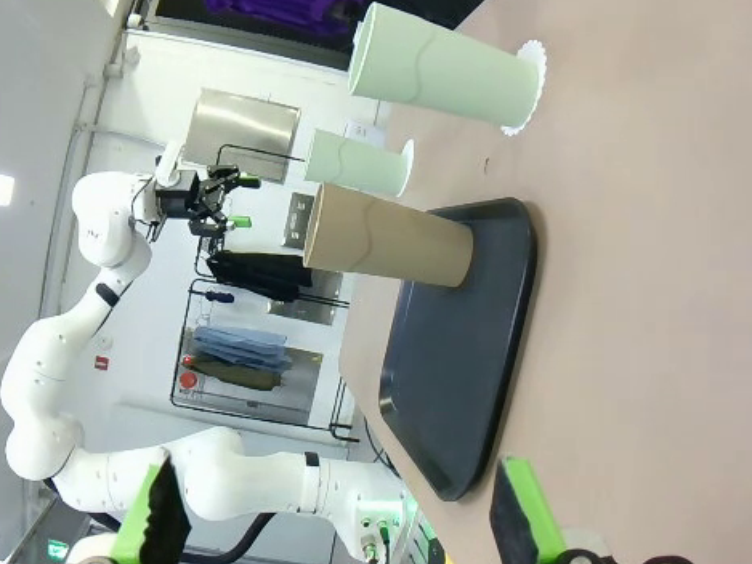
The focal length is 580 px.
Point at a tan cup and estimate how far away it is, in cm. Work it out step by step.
Position in the image: (359, 233)
Edge pixels: (383, 275), (397, 204)
Span in the image = √((397 − 383)² + (275 − 204)²) = 72 px
True span ≈ 6.9 cm
Distance from the camera = focal length × true span ÷ span in the image = 580 × 6.9 ÷ 72 = 55.6 cm
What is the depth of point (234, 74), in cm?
420.1
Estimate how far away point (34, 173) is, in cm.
324.3
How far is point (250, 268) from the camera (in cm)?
405.1
